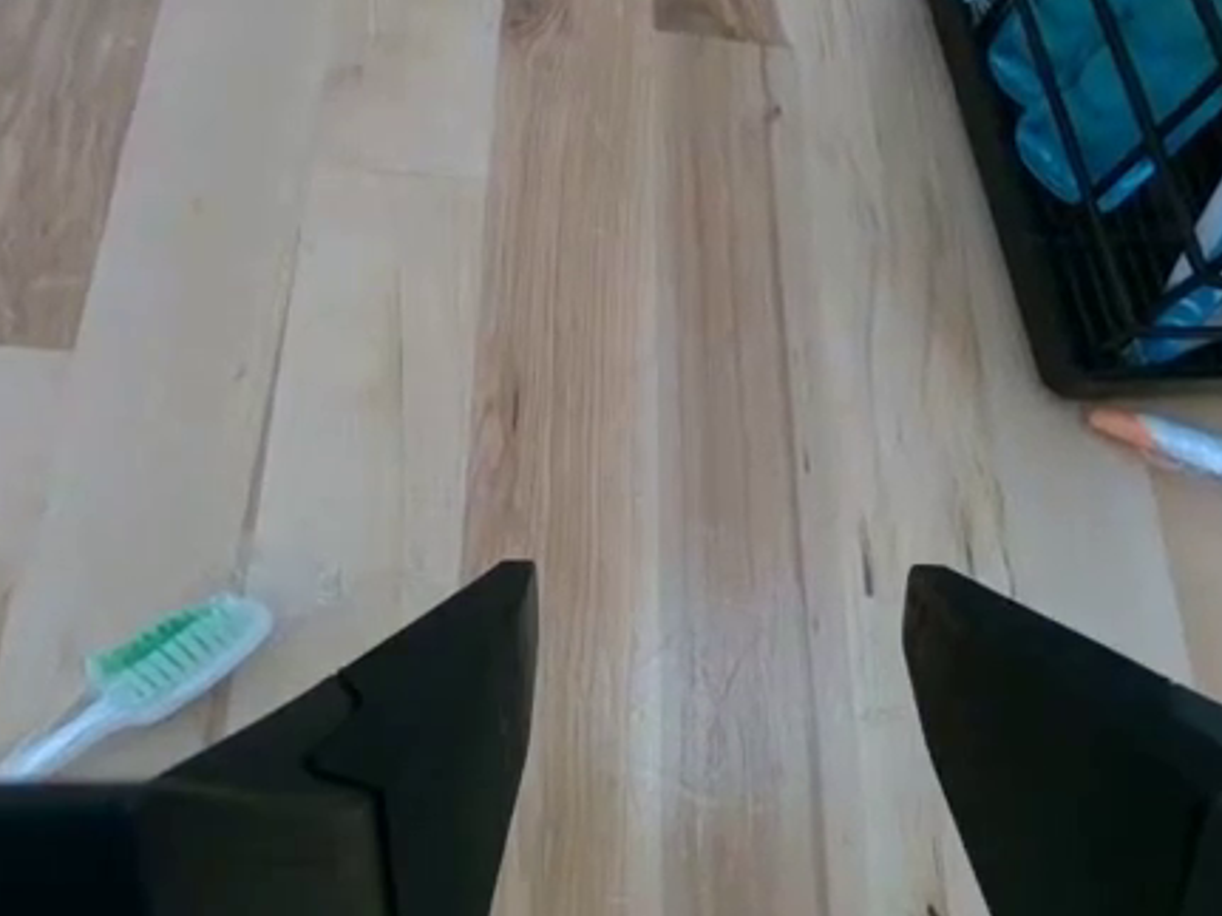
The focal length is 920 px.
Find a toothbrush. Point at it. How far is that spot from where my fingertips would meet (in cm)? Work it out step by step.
Where the fingertips would meet: pixel (723, 599), depth ≈ 10.9 cm
Toothbrush: pixel (154, 670), depth ≈ 17.1 cm
Forward = object depth - fingertip depth = 17.1 - 10.9 = 6.2 cm
Right of the fingertips ≈ -10.0 cm
Down from the fingertips ≈ 2.4 cm
Straight-line distance = √(forward² + right² + down²) = √(6.2² + (-10.0)² + 2.4²) = 12.0 cm
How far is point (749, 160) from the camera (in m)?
0.25
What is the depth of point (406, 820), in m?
0.06
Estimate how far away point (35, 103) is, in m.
0.22
